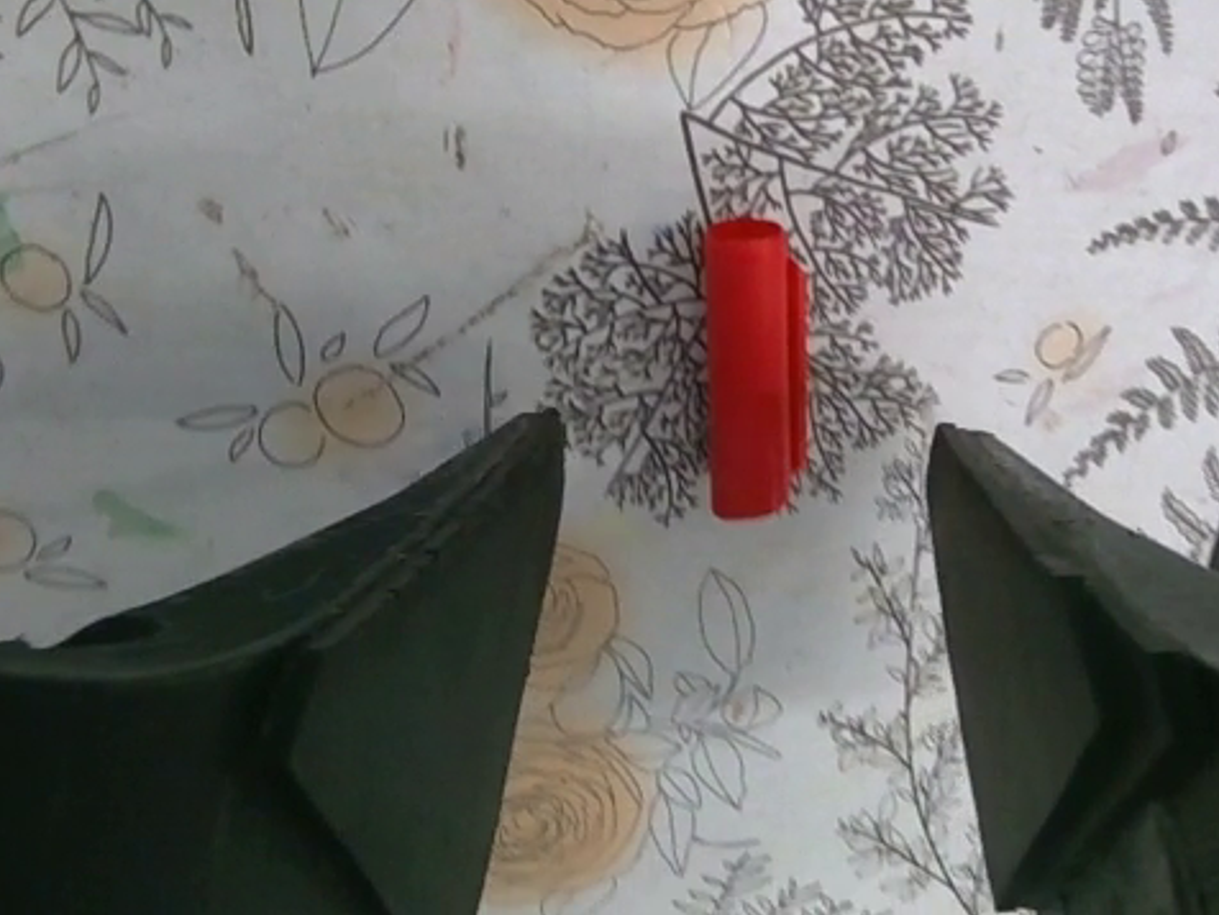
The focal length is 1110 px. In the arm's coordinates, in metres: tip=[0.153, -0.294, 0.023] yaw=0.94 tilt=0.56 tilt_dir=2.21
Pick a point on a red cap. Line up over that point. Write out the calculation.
Red cap: at (751, 272)
Going straight down, the gripper lands at: (731, 439)
Error right in the image: about 0.003 m
Error up in the image: about 0.025 m
Image right, in the arm's axes = (cos(yaw), sin(yaw)) = (cos(0.94), sin(0.94)) = (0.590, 0.808)
Image up, in the arm's axes = (-sin(yaw), cos(yaw)) = (-0.808, 0.590)
Move = error right * image right + error up * image up = 0.003 * (0.590, 0.808) + 0.025 * (-0.808, 0.590) = (-0.018, 0.017) m
Target = tip + move = (0.153, -0.294) + (-0.018, 0.017) = (0.135, -0.277) m
Distance to move = sqrt((-0.018)^2 + 0.017^2) = 0.025 m
Lined up before the move (within 0.02 m)? 0.025 >= 0.02, so no
